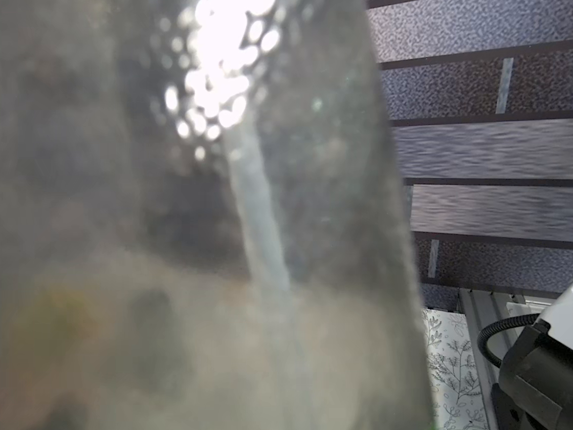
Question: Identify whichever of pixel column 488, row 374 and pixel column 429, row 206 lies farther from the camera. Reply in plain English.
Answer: Probably pixel column 429, row 206.

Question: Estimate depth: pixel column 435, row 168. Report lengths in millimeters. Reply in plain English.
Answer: I'd say 620 mm.

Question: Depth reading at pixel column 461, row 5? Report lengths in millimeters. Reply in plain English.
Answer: Roughly 539 mm from the viewpoint.

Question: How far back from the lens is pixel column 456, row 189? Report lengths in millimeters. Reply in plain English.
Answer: Around 623 mm.

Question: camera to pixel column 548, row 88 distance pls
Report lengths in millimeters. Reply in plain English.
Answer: 552 mm from the camera.

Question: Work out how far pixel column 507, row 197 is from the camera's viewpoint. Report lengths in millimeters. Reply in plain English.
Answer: 611 mm.

